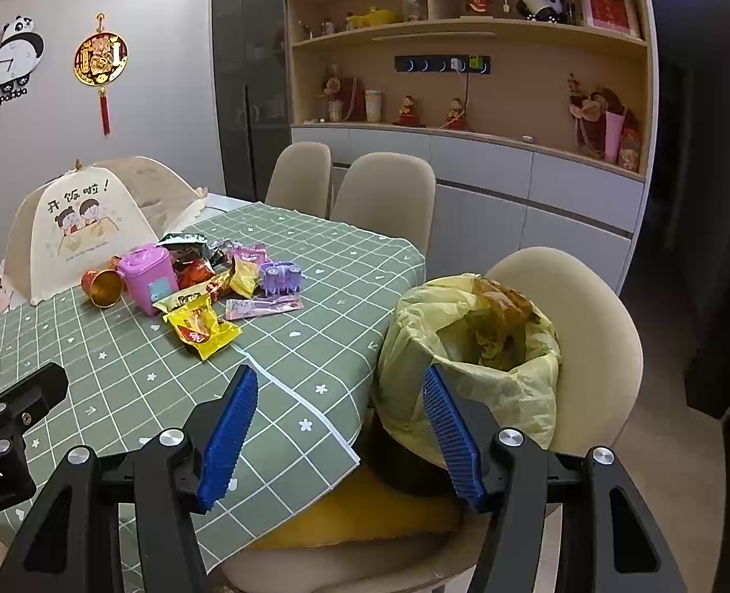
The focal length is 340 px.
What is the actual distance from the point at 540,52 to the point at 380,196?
965 millimetres

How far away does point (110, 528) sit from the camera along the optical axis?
0.163 feet

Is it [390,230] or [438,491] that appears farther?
[390,230]

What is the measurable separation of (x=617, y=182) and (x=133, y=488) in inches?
50.11

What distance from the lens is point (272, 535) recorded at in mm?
419

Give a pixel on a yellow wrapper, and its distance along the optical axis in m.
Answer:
[202, 327], 0.438 m

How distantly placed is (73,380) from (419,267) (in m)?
0.641

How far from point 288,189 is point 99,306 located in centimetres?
115.6

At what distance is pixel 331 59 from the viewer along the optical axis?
1596 mm

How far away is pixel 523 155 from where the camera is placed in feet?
3.378

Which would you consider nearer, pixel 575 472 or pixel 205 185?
pixel 575 472

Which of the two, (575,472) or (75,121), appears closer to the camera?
(575,472)

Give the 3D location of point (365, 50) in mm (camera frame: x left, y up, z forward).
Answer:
(-27, 1308, 1456)

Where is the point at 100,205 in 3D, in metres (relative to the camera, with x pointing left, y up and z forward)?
(0.627, 0.216, 0.601)

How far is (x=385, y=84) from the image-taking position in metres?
1.504

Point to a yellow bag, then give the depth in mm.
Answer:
[475, 352], 474 mm

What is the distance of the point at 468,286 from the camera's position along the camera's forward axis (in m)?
0.445

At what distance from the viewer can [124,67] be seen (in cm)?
136.9

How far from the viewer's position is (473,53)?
116.0 centimetres
